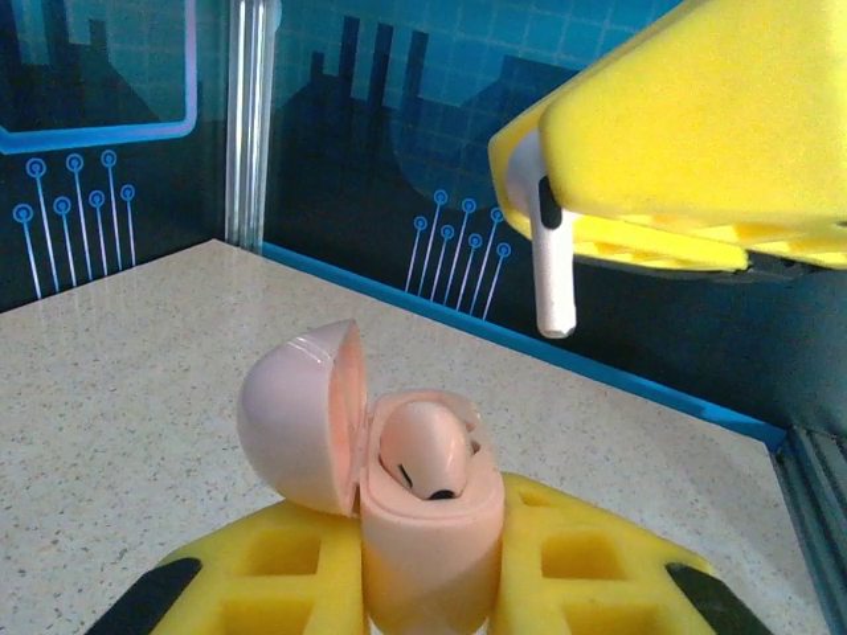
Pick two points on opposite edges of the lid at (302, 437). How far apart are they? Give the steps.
Real size ~ 2.4 cm
Edge pixels: (302, 335), (302, 504)
Size in the image = 504 - 335 = 169 px
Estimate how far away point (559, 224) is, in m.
0.07
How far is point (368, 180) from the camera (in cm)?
65.1
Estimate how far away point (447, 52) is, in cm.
55.8
